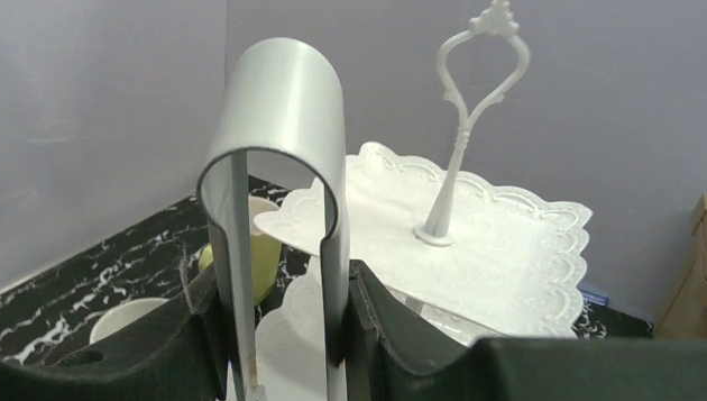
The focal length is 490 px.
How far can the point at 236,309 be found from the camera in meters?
0.110

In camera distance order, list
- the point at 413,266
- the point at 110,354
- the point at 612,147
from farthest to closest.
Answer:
the point at 612,147, the point at 413,266, the point at 110,354

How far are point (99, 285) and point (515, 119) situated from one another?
582 millimetres

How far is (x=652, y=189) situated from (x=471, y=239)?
1.618ft

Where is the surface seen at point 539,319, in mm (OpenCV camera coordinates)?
(76, 49, 205)

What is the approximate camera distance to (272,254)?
0.540 meters

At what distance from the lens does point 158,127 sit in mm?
731

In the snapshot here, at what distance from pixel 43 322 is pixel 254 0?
0.563m

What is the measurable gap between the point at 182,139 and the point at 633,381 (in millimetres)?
823

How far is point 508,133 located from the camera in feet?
2.308

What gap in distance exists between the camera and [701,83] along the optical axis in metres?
0.591

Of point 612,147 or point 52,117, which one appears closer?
point 52,117

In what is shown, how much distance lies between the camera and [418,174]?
12.80 inches

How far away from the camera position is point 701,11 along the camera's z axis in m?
0.572

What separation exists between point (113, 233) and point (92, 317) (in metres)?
0.227

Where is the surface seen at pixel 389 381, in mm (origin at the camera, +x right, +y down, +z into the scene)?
(5, 24, 65)

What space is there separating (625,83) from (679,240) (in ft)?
0.699

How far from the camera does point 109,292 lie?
539 millimetres

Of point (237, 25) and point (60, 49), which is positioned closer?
point (60, 49)

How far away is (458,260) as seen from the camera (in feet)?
0.817

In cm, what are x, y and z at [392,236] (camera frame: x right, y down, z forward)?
(1.9, 1.9, 25.6)

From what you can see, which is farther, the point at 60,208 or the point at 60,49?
the point at 60,208

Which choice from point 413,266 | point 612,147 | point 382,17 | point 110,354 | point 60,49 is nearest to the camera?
point 110,354
